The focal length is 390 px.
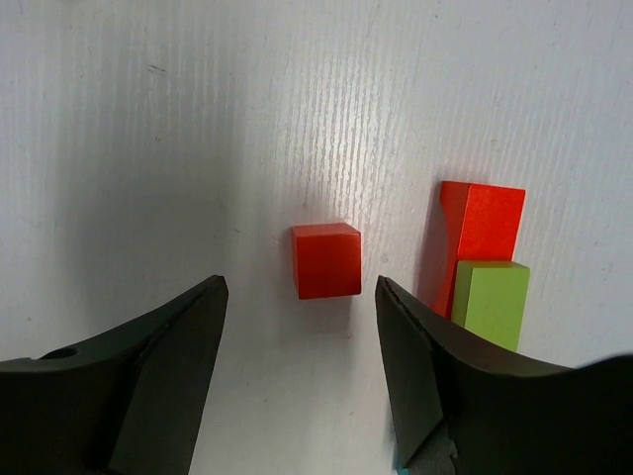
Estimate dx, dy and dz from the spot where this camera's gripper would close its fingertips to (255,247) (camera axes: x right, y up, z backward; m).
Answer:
(-0.020, 0.015, -0.018)

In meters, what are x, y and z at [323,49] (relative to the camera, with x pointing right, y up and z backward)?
(0.003, 0.078, -0.155)

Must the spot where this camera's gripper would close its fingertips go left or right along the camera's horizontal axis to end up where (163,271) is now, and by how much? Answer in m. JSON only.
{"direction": "left", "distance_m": 0.059}

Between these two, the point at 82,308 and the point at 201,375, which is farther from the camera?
the point at 82,308

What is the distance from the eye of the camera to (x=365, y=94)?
0.526 ft

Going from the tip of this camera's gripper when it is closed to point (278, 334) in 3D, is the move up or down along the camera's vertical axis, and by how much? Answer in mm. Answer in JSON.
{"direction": "down", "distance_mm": 25}

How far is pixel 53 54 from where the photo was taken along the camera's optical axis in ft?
0.467

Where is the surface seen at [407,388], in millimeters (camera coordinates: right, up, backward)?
(24, -38, -101)

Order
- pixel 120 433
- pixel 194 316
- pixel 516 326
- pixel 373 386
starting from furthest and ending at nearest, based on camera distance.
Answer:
1. pixel 373 386
2. pixel 516 326
3. pixel 194 316
4. pixel 120 433

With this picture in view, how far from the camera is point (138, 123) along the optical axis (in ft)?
0.495

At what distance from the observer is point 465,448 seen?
0.220 feet

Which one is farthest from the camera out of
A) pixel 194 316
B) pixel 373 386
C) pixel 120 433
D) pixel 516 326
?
pixel 373 386

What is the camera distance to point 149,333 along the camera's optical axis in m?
0.090

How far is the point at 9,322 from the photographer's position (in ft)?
0.524

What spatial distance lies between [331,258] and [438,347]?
70 millimetres

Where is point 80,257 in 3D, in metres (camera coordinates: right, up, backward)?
(-0.097, -0.006, -0.158)

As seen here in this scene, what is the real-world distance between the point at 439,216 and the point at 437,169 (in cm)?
2.1

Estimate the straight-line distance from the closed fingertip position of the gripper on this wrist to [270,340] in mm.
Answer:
42

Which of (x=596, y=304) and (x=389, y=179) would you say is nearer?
(x=389, y=179)

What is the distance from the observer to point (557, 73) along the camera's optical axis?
0.556 ft

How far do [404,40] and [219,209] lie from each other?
0.103 meters

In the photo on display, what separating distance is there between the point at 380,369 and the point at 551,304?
0.093 meters

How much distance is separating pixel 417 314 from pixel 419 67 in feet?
0.357

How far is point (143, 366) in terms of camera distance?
3.14 inches

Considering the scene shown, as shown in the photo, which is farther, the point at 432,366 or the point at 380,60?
the point at 380,60

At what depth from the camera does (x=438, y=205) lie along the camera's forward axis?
0.175 meters

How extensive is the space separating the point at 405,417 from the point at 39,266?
15.2cm
